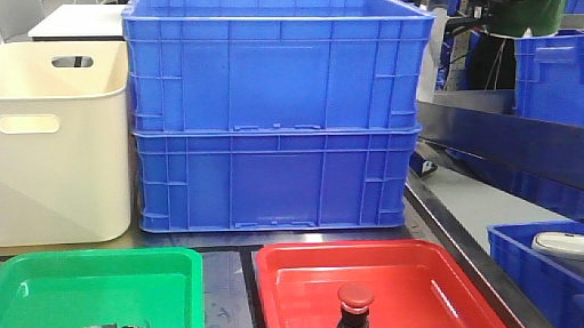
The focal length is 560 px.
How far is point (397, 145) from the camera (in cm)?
82.7
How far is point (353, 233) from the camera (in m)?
0.87
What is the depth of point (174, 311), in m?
0.70
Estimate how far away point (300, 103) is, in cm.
79.4
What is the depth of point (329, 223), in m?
0.87
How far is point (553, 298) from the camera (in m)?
1.04
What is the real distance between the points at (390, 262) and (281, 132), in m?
0.24
